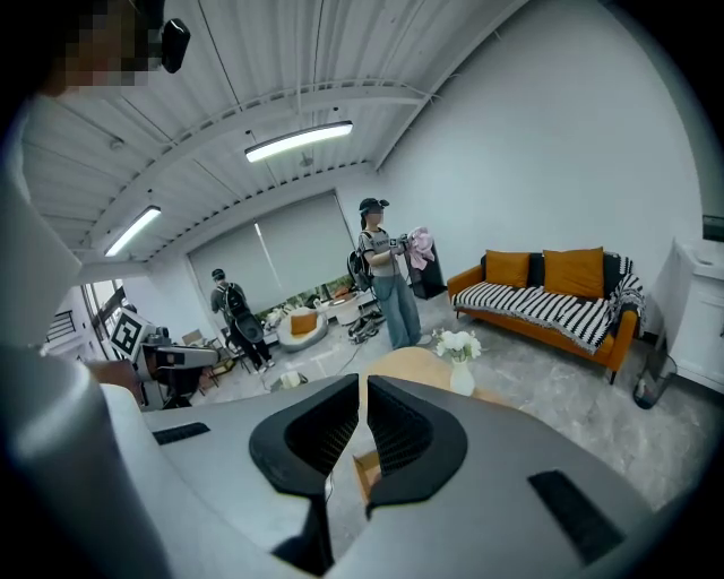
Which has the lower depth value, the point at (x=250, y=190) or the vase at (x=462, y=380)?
Weighing the point at (x=250, y=190) against the vase at (x=462, y=380) for camera distance, the nearer is the vase at (x=462, y=380).
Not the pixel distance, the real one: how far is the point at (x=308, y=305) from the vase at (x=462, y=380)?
The 3D distance between the point at (x=308, y=305) and the vase at (x=462, y=380) comes to 314 cm.
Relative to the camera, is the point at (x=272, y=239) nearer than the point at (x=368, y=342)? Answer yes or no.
No
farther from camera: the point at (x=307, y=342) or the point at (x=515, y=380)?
Checking the point at (x=307, y=342) against the point at (x=515, y=380), the farther from the camera turns out to be the point at (x=307, y=342).
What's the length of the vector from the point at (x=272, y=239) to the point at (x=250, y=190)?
Taking depth into account, the point at (x=272, y=239) and the point at (x=250, y=190) are 99 cm apart.
